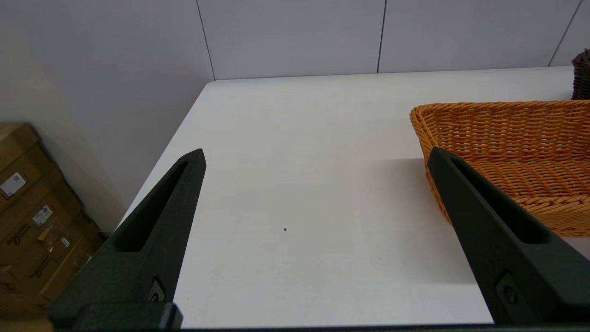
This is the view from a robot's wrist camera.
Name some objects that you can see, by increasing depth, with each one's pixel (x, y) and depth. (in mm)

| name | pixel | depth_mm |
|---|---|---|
| brown wicker basket | [537, 153] | 427 |
| brown cardboard box | [15, 138] | 818 |
| brown cardboard box | [19, 175] | 830 |
| brown cardboard box | [22, 223] | 841 |
| brown cardboard box | [28, 276] | 863 |
| brown cardboard box | [30, 198] | 863 |
| brown cardboard box | [80, 252] | 1056 |

